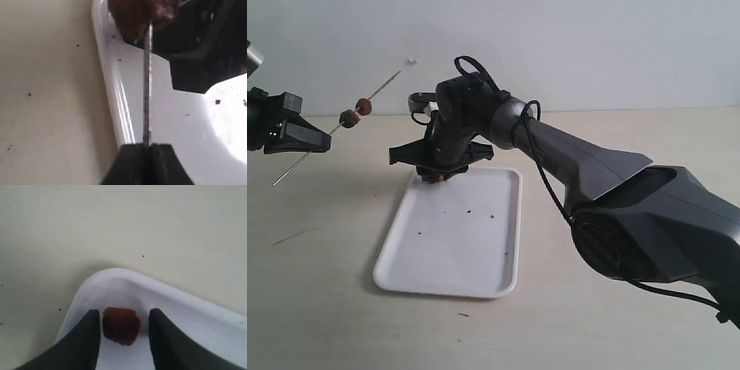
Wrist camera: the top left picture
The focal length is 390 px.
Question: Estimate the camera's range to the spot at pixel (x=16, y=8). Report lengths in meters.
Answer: That's 0.267 meters.

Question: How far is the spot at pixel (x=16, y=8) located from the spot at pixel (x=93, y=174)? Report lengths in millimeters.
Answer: About 125 millimeters.

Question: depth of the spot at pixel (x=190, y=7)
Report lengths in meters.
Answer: Estimated at 0.245 meters.

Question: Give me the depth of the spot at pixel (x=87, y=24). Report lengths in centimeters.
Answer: It's roughly 29.5 centimeters from the lens.

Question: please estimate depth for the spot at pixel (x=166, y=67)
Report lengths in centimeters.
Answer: Its depth is about 32.6 centimeters.

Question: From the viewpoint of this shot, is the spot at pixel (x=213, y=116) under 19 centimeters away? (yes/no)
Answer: no

